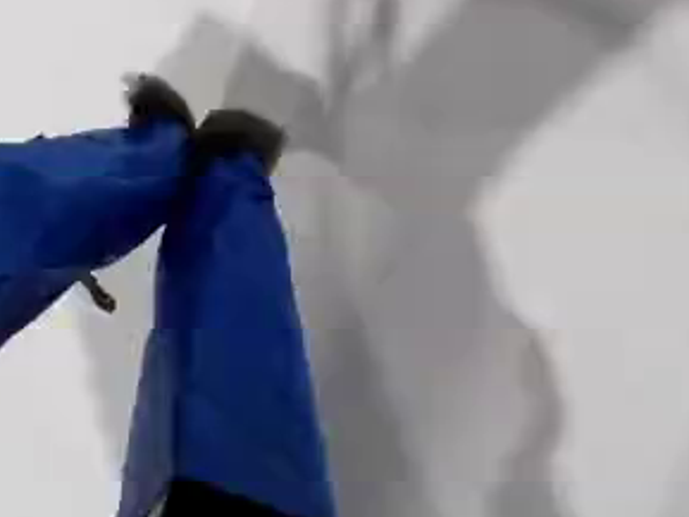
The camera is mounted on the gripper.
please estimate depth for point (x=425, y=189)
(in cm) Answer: approx. 16.7 centimeters
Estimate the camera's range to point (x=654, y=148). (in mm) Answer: approx. 154 millimeters
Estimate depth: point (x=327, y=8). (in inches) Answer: approx. 6.6 inches
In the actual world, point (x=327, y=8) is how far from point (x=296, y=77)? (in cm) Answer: approx. 1.1 centimeters
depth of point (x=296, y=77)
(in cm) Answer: approx. 17.2 centimeters
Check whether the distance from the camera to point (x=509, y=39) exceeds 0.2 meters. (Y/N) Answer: N
